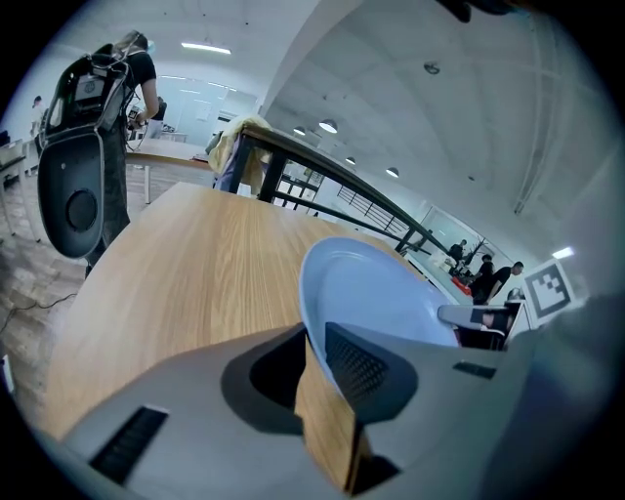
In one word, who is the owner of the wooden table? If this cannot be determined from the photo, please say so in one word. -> Unknown
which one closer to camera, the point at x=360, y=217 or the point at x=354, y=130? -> The point at x=354, y=130 is nearer the lens.
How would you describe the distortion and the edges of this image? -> The image has strong wide-angle distortion, and its corners are dark.
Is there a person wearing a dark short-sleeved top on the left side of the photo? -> Yes, a person in a dark short-sleeved top is standing on the left side.
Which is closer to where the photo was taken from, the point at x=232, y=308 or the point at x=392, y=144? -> Pretty sure it's the point at x=232, y=308.
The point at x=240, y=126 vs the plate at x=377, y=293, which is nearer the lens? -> It looks like the plate at x=377, y=293 is nearer.
